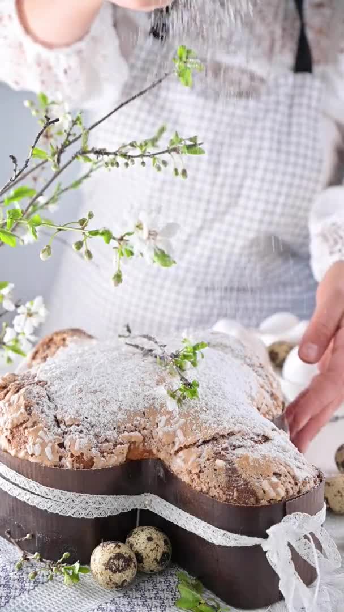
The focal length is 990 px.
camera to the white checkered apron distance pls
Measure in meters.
1.161 metres

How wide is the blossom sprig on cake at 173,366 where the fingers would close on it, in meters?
0.046 metres

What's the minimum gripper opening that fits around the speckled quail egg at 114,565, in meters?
0.030 metres

